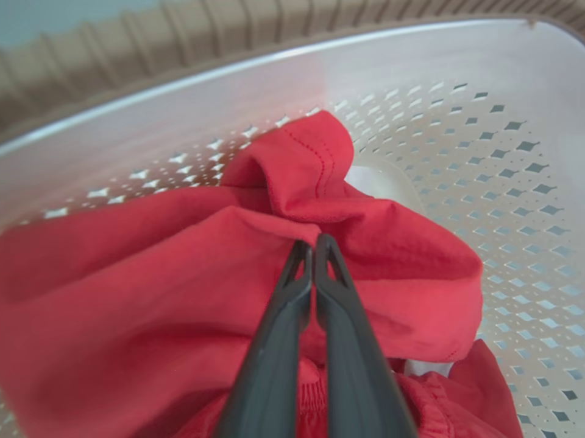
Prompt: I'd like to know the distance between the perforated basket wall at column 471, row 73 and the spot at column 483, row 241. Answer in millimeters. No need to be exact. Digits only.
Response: 113

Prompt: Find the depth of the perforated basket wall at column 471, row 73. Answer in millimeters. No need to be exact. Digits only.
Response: 140

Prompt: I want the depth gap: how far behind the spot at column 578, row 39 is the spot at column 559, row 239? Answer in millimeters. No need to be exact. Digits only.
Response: 44

